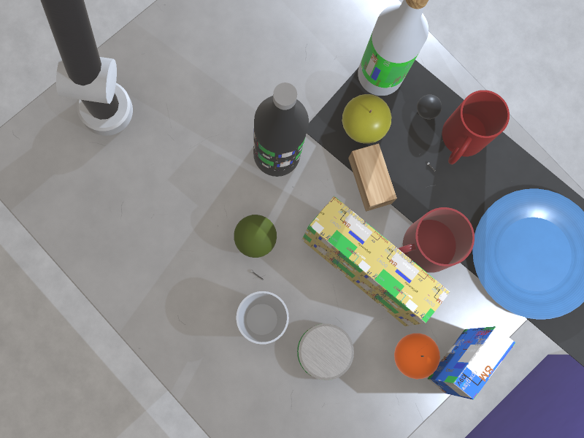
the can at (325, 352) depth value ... 1.19 metres
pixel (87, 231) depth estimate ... 1.23 metres
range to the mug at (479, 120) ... 1.29 metres
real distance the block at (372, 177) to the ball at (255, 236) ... 0.21 metres
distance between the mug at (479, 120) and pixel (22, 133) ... 0.74 metres
